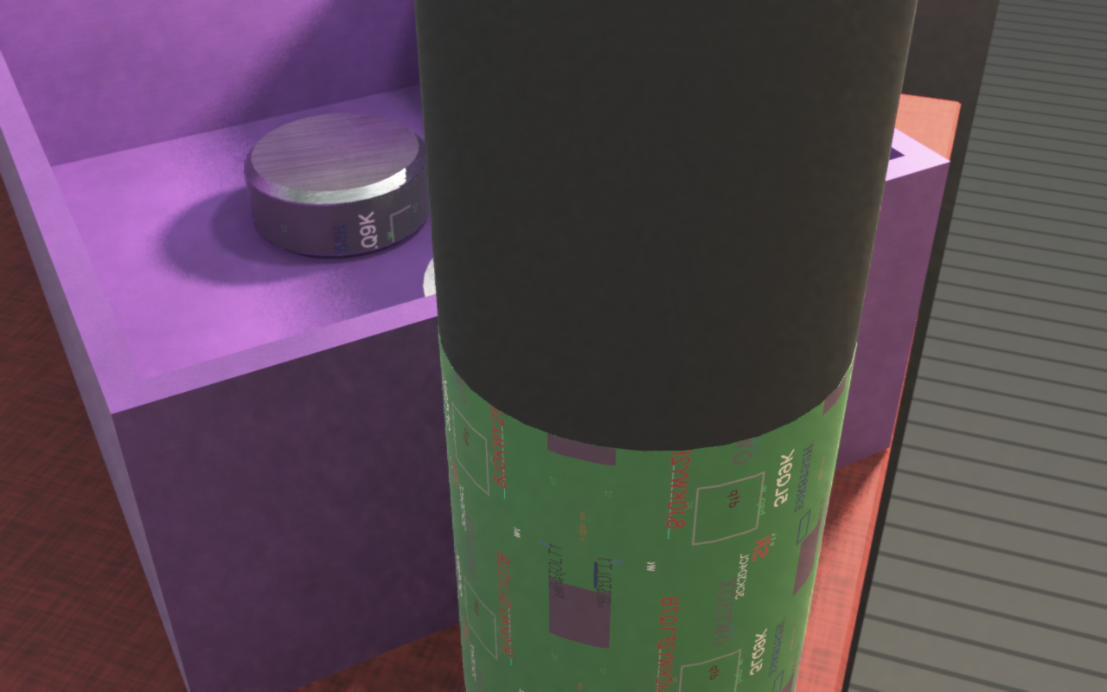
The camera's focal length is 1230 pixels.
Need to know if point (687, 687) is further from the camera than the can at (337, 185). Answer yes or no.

No

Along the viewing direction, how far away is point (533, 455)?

By my estimate, point (533, 455) is 23.6 centimetres from the camera.

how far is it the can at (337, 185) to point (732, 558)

A straight line from the can at (337, 185) to point (732, 558) would be 34.3 centimetres long.

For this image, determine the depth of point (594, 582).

Seen from the camera, point (594, 582) lies at a depth of 24.9 centimetres.

